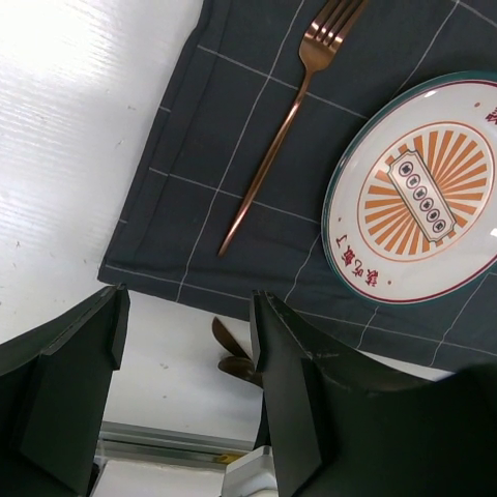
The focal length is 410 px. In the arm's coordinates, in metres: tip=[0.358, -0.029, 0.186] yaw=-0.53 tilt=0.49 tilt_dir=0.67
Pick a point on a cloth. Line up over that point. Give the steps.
Cloth: at (238, 72)
Going straight down, the gripper lands at: (154, 181)
Offset right in the picture ≈ 0.061 m
Offset up in the picture ≈ 0.074 m
Picture right, in the arm's axes = (cos(yaw), sin(yaw)) = (cos(-0.53), sin(-0.53)) = (0.863, -0.506)
Picture up, in the arm's axes = (-sin(yaw), cos(yaw)) = (0.506, 0.863)
Move = offset right · picture right + offset up · picture up = 0.061 · (0.863, -0.506) + 0.074 · (0.506, 0.863) = (0.090, 0.033) m
Goal = tip + move = (0.358, -0.029) + (0.090, 0.033) = (0.448, 0.004) m
Distance to move = √(0.090² + 0.033²) = 0.096 m
Lined up before moving (within 0.02 m)? 0.096 ≥ 0.02, so no
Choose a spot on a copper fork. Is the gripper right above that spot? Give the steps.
Copper fork: at (323, 38)
Going straight down, the gripper lands at: (154, 181)
Offset right in the picture ≈ 0.118 m
Offset up in the picture ≈ 0.095 m
Picture right, in the arm's axes = (cos(yaw), sin(yaw)) = (cos(-0.53), sin(-0.53)) = (0.863, -0.506)
Picture up, in the arm's axes = (-sin(yaw), cos(yaw)) = (0.506, 0.863)
Move = offset right · picture right + offset up · picture up = 0.118 · (0.863, -0.506) + 0.095 · (0.506, 0.863) = (0.150, 0.022) m
Goal = tip + move = (0.358, -0.029) + (0.150, 0.022) = (0.508, -0.007) m
Distance to move = √(0.150² + 0.022²) = 0.152 m
Lined up (within 0.02 m)? 0.152 ≥ 0.02, so no
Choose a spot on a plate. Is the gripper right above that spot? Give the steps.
Plate: at (429, 199)
Going straight down, the gripper lands at: (154, 181)
Offset right in the picture ≈ 0.233 m
Offset up in the picture ≈ -0.026 m
Picture right, in the arm's axes = (cos(yaw), sin(yaw)) = (cos(-0.53), sin(-0.53)) = (0.863, -0.506)
Picture up, in the arm's axes = (-sin(yaw), cos(yaw)) = (0.506, 0.863)
Move = offset right · picture right + offset up · picture up = 0.233 · (0.863, -0.506) + (-0.026) · (0.506, 0.863) = (0.188, -0.140) m
Goal = tip + move = (0.358, -0.029) + (0.188, -0.140) = (0.546, -0.169) m
Distance to move = √(0.188² + (-0.140)²) = 0.234 m
Lined up (within 0.02 m)? 0.234 ≥ 0.02, so no
